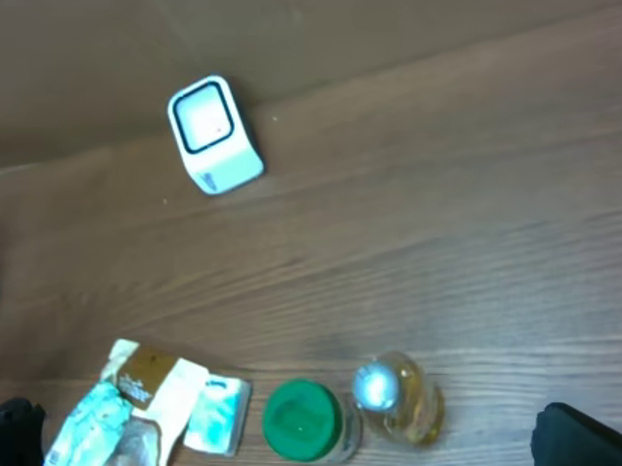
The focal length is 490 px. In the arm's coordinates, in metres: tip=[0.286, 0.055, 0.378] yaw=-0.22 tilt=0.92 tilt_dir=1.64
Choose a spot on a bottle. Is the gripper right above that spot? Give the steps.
Bottle: pixel (397, 392)
Where the gripper would land: (463, 464)
Offset right in the picture ≈ -0.024 m
Offset up in the picture ≈ 0.040 m
Picture right, in the arm's axes = (cos(yaw), sin(yaw)) = (cos(-0.22), sin(-0.22)) = (0.976, -0.218)
Picture up, in the arm's axes = (-sin(yaw), cos(yaw)) = (0.218, 0.976)
Move = offset right * picture right + offset up * picture up = -0.024 * (0.976, -0.218) + 0.040 * (0.218, 0.976) = (-0.015, 0.044) m
Goal = tip + move = (0.286, 0.055) + (-0.015, 0.044) = (0.271, 0.099) m
Distance to move = sqrt((-0.015)^2 + 0.044^2) = 0.046 m
Lined up (within 0.02 m)? 0.046 >= 0.02, so no
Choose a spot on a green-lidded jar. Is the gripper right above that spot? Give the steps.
Green-lidded jar: pixel (312, 421)
Where the gripper would land: (463, 464)
Offset right in the picture ≈ -0.110 m
Offset up in the picture ≈ 0.032 m
Picture right, in the arm's axes = (cos(yaw), sin(yaw)) = (cos(-0.22), sin(-0.22)) = (0.976, -0.218)
Picture up, in the arm's axes = (-sin(yaw), cos(yaw)) = (0.218, 0.976)
Move = offset right * picture right + offset up * picture up = -0.110 * (0.976, -0.218) + 0.032 * (0.218, 0.976) = (-0.100, 0.055) m
Goal = tip + move = (0.286, 0.055) + (-0.100, 0.055) = (0.186, 0.110) m
Distance to move = sqrt((-0.100)^2 + 0.055^2) = 0.114 m
Lined up (within 0.02 m)? 0.114 >= 0.02, so no
